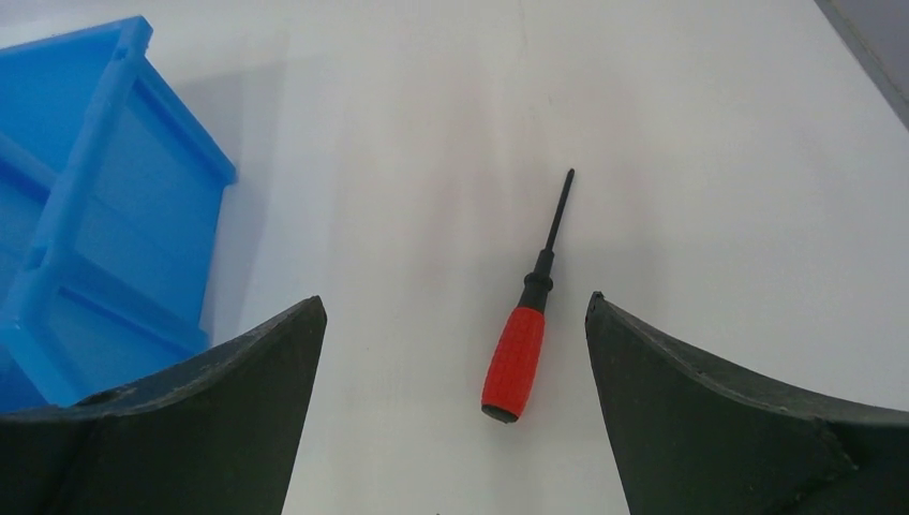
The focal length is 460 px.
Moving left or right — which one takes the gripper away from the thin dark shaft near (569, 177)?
left

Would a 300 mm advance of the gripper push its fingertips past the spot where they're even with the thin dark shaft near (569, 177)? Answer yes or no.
Yes.

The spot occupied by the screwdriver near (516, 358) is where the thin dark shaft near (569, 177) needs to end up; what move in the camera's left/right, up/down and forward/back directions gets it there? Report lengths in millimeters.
45 left / 102 down / 76 back

